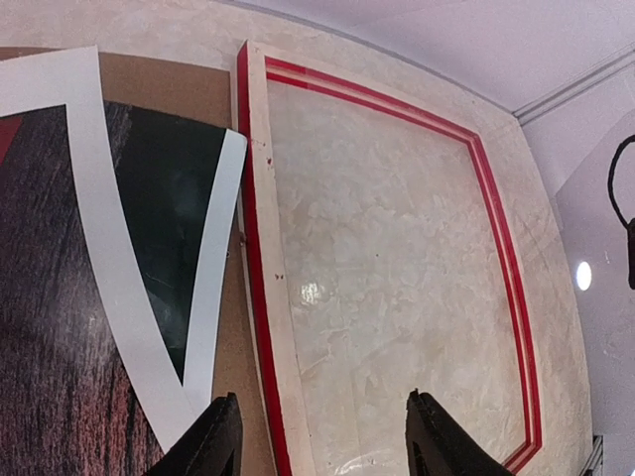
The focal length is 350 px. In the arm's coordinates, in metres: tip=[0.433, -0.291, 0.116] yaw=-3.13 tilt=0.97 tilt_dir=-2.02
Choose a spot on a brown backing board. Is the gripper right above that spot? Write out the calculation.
Brown backing board: at (189, 91)
Spot straight below the gripper: (219, 391)
Gap right in the image ≈ -0.043 m
Gap up in the image ≈ 0.194 m
Image right, in the arm's axes = (cos(yaw), sin(yaw)) = (cos(-3.13), sin(-3.13)) = (-1.000, -0.012)
Image up, in the arm's axes = (-sin(yaw), cos(yaw)) = (0.012, -1.000)
Move = gap right × image right + gap up × image up = -0.043 × (-1.000, -0.012) + 0.194 × (0.012, -1.000) = (0.045, -0.193) m
Goal = tip + move = (0.433, -0.291) + (0.045, -0.193) = (0.478, -0.484) m
Distance to move = √(0.045² + (-0.193)²) = 0.198 m
Lined up (within 0.02 m)? 0.198 ≥ 0.02, so no
